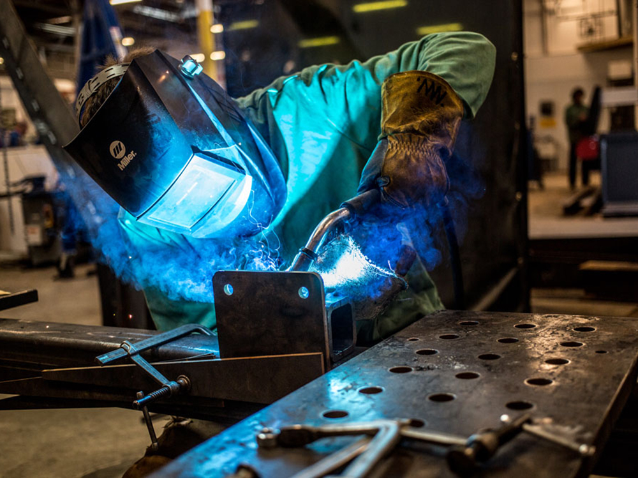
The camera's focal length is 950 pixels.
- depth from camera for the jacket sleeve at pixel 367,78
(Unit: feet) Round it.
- approximately 5 feet
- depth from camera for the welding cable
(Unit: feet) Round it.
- approximately 5 feet
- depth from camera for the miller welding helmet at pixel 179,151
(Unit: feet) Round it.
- approximately 4 feet
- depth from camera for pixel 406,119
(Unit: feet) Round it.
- approximately 4 feet
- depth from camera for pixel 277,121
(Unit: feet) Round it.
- approximately 5 feet
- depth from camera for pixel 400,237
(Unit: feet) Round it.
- approximately 4 feet
